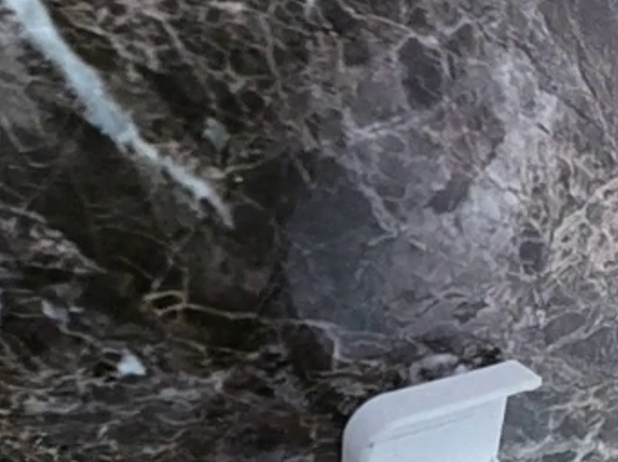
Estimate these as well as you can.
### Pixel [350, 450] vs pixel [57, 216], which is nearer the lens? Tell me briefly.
I'd say pixel [57, 216].

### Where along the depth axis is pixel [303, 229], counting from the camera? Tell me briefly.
Close to 3.6 inches.

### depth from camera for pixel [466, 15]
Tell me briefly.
Somewhere near 3.7 inches.

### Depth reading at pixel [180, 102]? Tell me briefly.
About 3.2 inches.

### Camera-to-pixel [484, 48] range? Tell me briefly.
Somewhere near 3.8 inches.

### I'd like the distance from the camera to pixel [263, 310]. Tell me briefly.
Depth: 3.7 inches.

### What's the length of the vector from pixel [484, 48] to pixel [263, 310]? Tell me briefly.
Somewhere around 2.2 inches.

